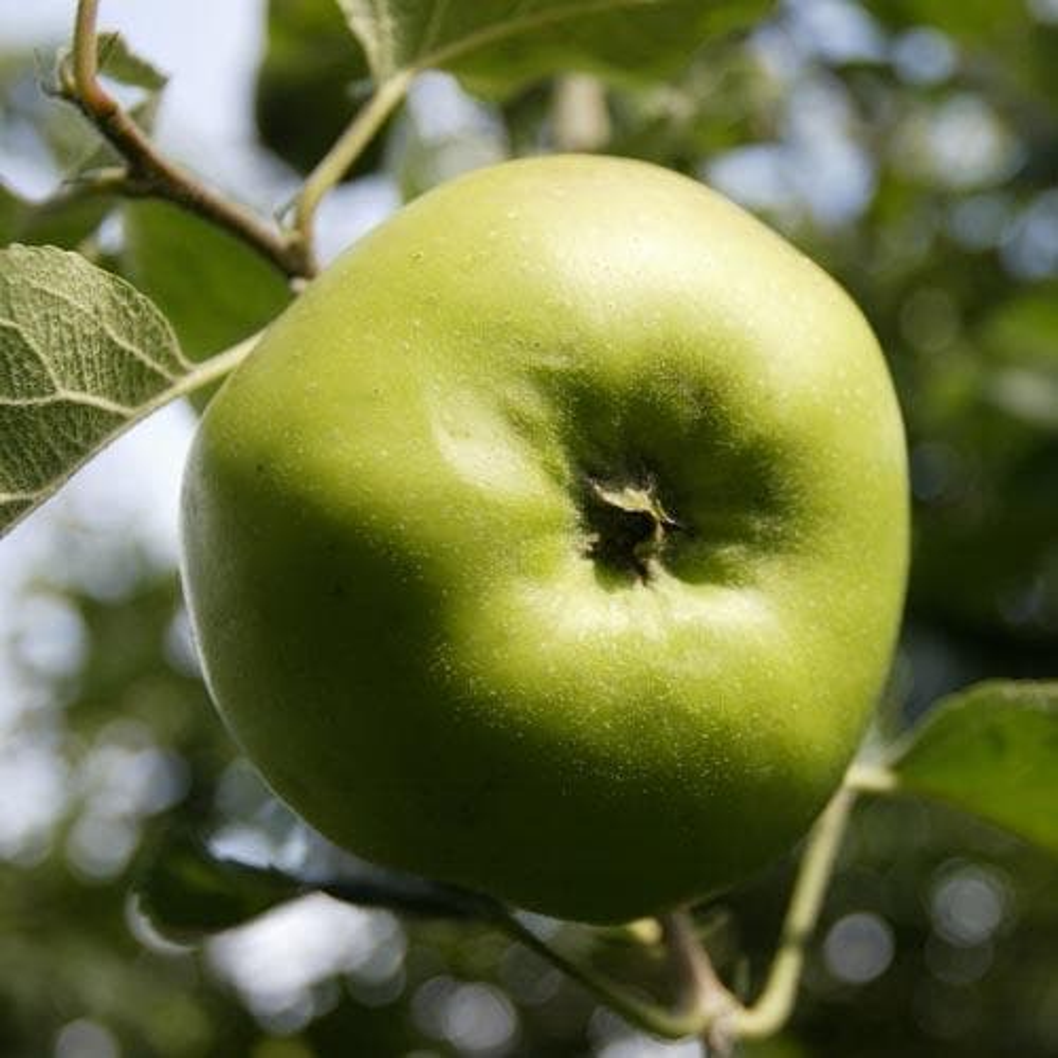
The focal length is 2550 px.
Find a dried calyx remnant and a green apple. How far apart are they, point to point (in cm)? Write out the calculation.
Dried calyx remnant: pixel (627, 525), depth ≈ 27.8 cm
Green apple: pixel (553, 538), depth ≈ 27.2 cm
Offset in the image plane ≈ 0.8 cm
Depth offset = 27.8 − 27.2 = 0.6 cm
Distance = √(offset in the image plane² + depth offset²) = √(0.8² + 0.6²) = 1.0 cm
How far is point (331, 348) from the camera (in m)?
0.269
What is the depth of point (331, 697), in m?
0.265
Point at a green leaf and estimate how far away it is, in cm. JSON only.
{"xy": [252, 889], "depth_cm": 33.4}
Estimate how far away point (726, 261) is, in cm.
27.9
